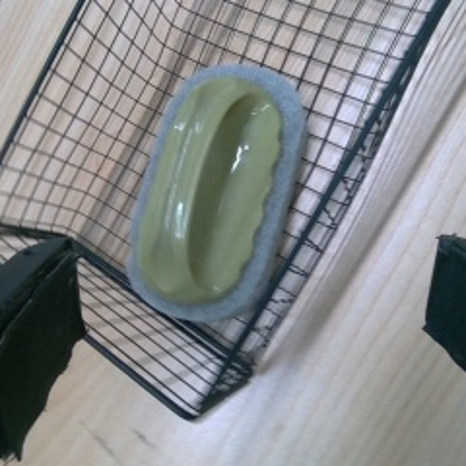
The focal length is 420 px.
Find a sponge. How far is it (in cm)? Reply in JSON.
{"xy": [220, 173], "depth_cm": 20.1}
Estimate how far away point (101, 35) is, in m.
0.286
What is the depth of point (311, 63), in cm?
22.8
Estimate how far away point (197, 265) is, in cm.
20.3
